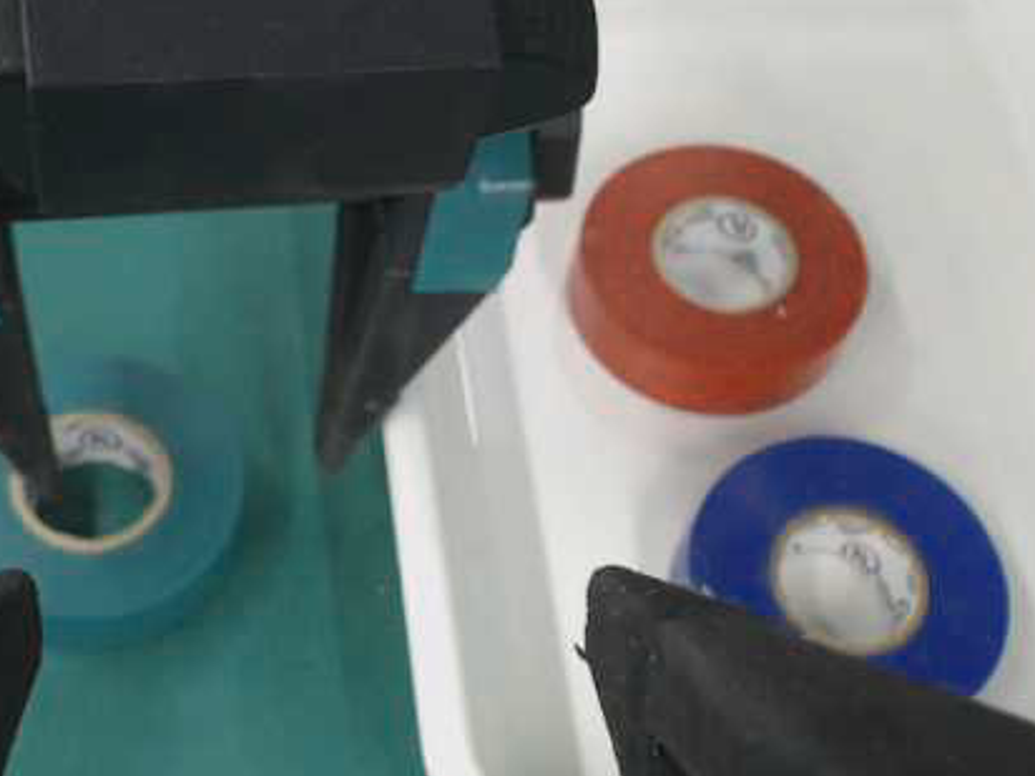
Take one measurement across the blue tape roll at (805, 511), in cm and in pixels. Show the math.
True span ≈ 7.0 cm
Opposite edges: (717, 487), (1008, 611)
Span in the image = √((1008 − 717)² + (611 − 487)²) = 316 px
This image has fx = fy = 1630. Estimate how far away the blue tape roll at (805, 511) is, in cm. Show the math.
Depth = focal length × true span / span in the image = 1630 × 7.0 / 316 = 36.1 cm
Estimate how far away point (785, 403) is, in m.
0.41
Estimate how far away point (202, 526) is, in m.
0.36
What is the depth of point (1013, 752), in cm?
9.9
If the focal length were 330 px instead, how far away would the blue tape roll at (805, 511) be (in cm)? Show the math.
Depth = focal length × true span / span in the image = 330 × 7.0 / 316 = 7.3 cm
